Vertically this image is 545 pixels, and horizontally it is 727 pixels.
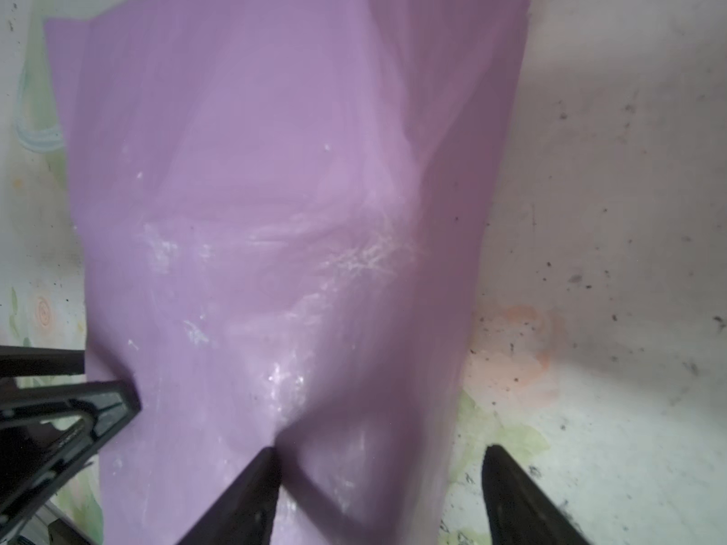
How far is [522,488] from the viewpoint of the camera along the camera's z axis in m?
0.07

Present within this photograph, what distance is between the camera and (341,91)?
2.69 inches

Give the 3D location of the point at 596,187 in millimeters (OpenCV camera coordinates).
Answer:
(87, -29, 110)

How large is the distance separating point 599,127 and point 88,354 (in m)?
0.22

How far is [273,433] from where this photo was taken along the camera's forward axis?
92 millimetres

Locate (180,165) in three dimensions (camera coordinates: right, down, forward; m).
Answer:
(-0.050, -0.027, 0.088)

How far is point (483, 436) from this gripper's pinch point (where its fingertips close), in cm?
6.8

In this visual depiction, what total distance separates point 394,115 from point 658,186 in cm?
10.0

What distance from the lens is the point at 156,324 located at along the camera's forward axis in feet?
0.36

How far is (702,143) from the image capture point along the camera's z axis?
0.10 meters

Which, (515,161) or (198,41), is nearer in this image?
(198,41)

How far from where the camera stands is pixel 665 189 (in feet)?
0.33

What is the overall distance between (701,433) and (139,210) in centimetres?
20.1

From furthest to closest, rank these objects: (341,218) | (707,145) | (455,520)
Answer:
(455,520) > (707,145) > (341,218)

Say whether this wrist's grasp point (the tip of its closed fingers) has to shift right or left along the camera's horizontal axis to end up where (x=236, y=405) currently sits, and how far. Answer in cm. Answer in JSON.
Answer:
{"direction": "left", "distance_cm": 4.4}

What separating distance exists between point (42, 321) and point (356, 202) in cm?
46.2

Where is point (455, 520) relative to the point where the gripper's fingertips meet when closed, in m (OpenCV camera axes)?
(0.041, 0.059, 0.051)

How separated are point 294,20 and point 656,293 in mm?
137

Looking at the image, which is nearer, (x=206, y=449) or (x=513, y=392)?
(x=206, y=449)

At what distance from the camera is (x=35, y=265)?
1.164 ft

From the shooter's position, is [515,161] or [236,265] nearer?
[236,265]

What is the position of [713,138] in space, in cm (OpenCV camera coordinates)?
(11.4, -4.1, 9.4)

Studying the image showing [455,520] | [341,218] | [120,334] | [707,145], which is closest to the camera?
[341,218]

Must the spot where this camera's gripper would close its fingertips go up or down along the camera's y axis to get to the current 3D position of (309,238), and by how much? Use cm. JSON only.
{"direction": "up", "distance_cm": 6.3}

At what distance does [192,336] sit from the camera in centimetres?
10.0

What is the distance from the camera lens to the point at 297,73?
0.234ft

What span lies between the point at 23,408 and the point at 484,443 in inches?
6.88
